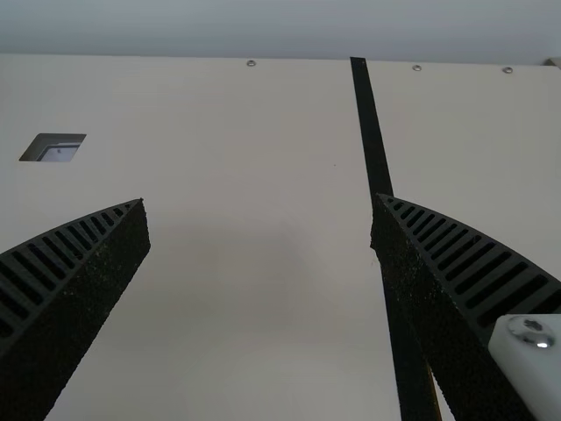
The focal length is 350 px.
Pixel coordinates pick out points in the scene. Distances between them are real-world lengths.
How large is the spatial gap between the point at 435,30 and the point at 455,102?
0.528ft

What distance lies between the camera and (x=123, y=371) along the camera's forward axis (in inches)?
10.09

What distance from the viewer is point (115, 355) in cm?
26.4

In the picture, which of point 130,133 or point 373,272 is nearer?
point 373,272

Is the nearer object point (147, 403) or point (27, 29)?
point (147, 403)

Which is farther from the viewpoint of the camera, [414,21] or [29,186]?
[414,21]

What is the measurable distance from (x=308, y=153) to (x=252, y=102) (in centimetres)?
12.3

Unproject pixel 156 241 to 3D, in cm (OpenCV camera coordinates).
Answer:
(-11.9, 3.0, 32.7)

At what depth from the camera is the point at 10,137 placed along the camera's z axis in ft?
1.388

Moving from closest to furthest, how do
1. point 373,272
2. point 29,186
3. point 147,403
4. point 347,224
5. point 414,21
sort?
point 147,403
point 373,272
point 347,224
point 29,186
point 414,21

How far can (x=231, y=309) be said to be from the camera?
28.7 cm

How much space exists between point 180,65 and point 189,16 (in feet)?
0.297

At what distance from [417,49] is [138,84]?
0.448 meters

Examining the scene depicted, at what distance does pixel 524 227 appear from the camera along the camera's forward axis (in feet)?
1.115

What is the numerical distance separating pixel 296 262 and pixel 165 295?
11.8 centimetres

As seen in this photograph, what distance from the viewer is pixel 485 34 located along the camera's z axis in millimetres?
548

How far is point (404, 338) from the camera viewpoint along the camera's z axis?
27.0 cm

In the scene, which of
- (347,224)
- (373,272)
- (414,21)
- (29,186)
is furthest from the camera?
(414,21)

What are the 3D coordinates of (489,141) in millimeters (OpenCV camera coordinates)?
(256, -84, 419)

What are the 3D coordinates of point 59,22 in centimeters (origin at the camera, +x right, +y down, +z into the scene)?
(-36.4, -30.7, 55.8)

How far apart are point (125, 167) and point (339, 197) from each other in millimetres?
241

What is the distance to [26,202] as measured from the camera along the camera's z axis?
0.357 metres

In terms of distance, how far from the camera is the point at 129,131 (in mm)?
430
